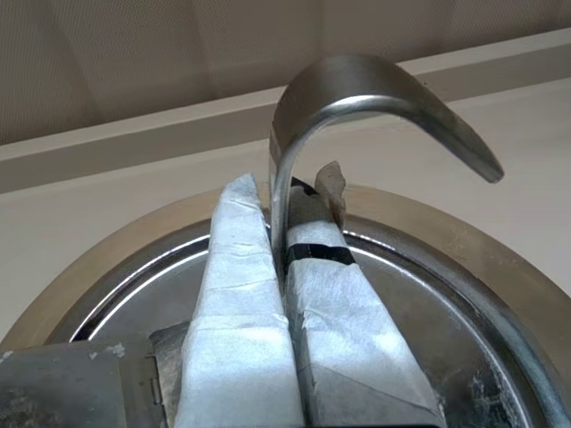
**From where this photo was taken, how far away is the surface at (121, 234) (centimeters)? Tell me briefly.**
In this image, the depth of the surface at (121, 234) is roughly 26 centimeters.

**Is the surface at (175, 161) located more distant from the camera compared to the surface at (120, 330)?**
Yes.

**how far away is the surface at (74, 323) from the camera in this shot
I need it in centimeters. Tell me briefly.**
Looking through the camera, the surface at (74, 323) is about 22 centimeters away.

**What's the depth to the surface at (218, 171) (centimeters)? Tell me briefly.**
The camera sees the surface at (218, 171) at a depth of 29 centimeters.

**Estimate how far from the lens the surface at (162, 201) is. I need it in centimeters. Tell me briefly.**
The surface at (162, 201) is at a depth of 28 centimeters.

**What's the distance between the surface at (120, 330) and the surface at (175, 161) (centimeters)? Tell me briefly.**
A string stretched from the surface at (120, 330) to the surface at (175, 161) would measure 12 centimeters.

